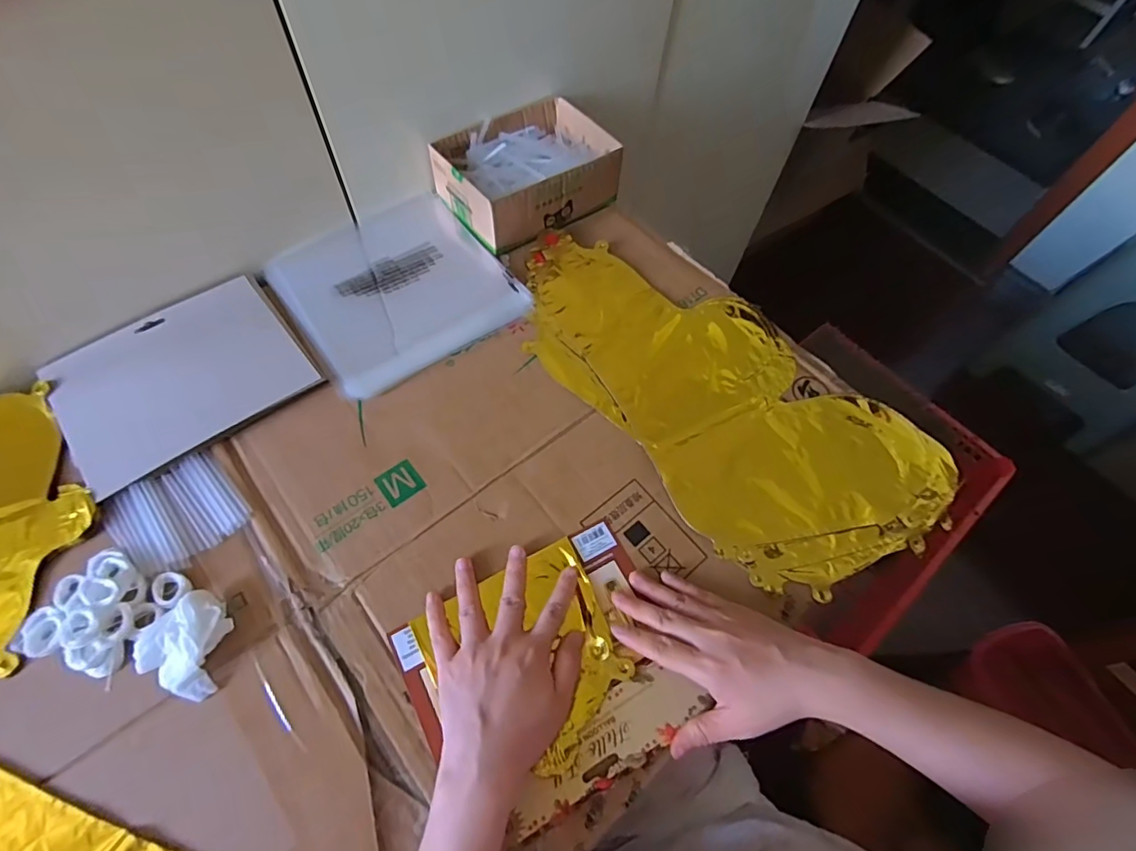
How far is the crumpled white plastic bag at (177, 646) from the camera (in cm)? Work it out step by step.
Edges: (220, 600), (161, 687)
Real size ≈ 7.4 cm
Size in pixels = √((220 - 161)² + (687 - 600)²) = 105 px
Focal length ≈ 520 px
Depth = focal length · real size / size in pixels = 520 · 7.4 / 105 = 36.6 cm
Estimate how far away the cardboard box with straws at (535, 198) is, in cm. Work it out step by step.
Edges: (450, 208), (610, 134)
Real size ≈ 20.3 cm
Size in pixels = √((610 - 450)² + (208 - 134)²) = 176 px
Depth = focal length · real size / size in pixels = 520 · 20.3 / 176 = 60.0 cm
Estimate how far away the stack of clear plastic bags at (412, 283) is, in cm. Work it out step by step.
Edges: (306, 336), (480, 244)
Real size ≈ 20.9 cm
Size in pixels = √((480 - 306)² + (336 - 244)²) = 197 px
Depth = focal length · real size / size in pixels = 520 · 20.9 / 197 = 55.2 cm
